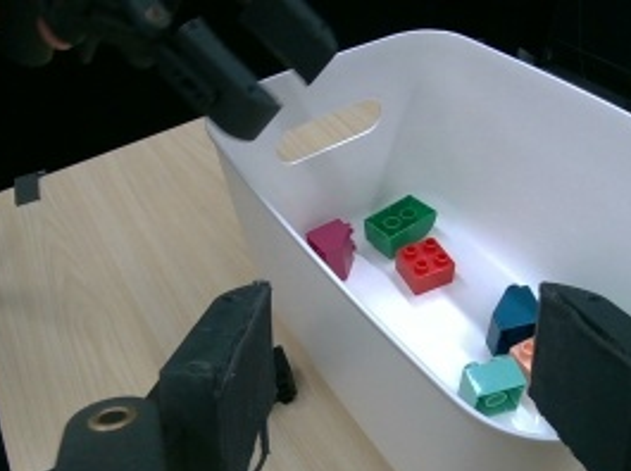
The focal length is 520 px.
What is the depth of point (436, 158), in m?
0.393
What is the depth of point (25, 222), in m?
0.456
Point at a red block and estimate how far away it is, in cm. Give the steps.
Position in the image: (425, 265)
Opposite edges: (403, 275), (449, 255)
Size in pixels = √((449 - 403)² + (275 - 255)²) = 50 px
Physical size ≈ 3.6 cm
Distance from the camera = focal length · physical size / size in pixels = 520 · 3.6 / 50 = 37.4 cm
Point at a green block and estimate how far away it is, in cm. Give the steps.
Position in the image: (398, 224)
Opposite edges: (372, 242), (426, 207)
Size in pixels = √((426 - 372)² + (242 - 207)²) = 64 px
Physical size ≈ 5.2 cm
Distance from the camera = focal length · physical size / size in pixels = 520 · 5.2 / 64 = 42.2 cm
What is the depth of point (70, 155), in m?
0.964
